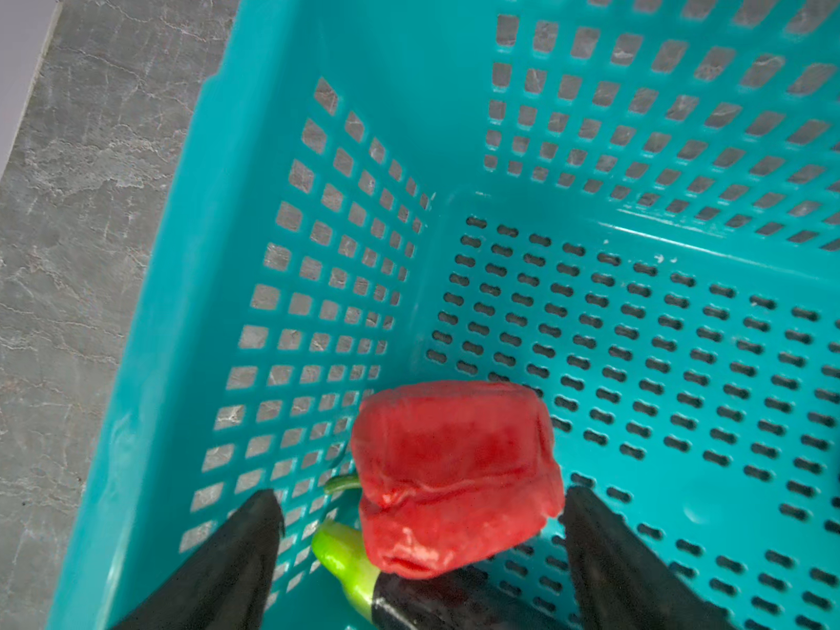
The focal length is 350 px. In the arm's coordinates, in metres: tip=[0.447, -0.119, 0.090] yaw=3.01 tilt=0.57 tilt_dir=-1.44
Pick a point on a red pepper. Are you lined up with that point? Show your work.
Red pepper: pixel (451, 442)
Where the gripper would land: (421, 485)
Error right in the picture ≈ 0.009 m
Error up in the picture ≈ 0.012 m
Picture right, in the arm's axes = (cos(yaw), sin(yaw)) = (cos(3.01), sin(3.01)) = (-0.991, 0.131)
Picture up, in the arm's axes = (-sin(yaw), cos(yaw)) = (-0.131, -0.991)
Move = error right × picture right + error up × picture up = 0.009 × (-0.991, 0.131) + 0.012 × (-0.131, -0.991) = (-0.010, -0.011) m
Target = tip + move = (0.447, -0.119) + (-0.010, -0.011) = (0.437, -0.130) m
Distance to move = √((-0.010)² + (-0.011)²) = 0.015 m
Lined up (within 0.02 m)? 0.015 < 0.02, so yes
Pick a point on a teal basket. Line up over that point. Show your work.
Teal basket: pixel (584, 200)
Where the gripper would land: (421, 485)
Error right in the picture ≈ 0.065 m
Error up in the picture ≈ 0.098 m
Picture right, in the arm's axes = (cos(yaw), sin(yaw)) = (cos(3.01), sin(3.01)) = (-0.991, 0.131)
Picture up, in the arm's axes = (-sin(yaw), cos(yaw)) = (-0.131, -0.991)
Move = error right × picture right + error up × picture up = 0.065 × (-0.991, 0.131) + 0.098 × (-0.131, -0.991) = (-0.077, -0.089) m
Target = tip + move = (0.447, -0.119) + (-0.077, -0.089) = (0.370, -0.208) m
Distance to move = √((-0.077)² + (-0.089)²) = 0.118 m
Lined up to begin with (within 0.02 m)? 0.118 ≥ 0.02, so no
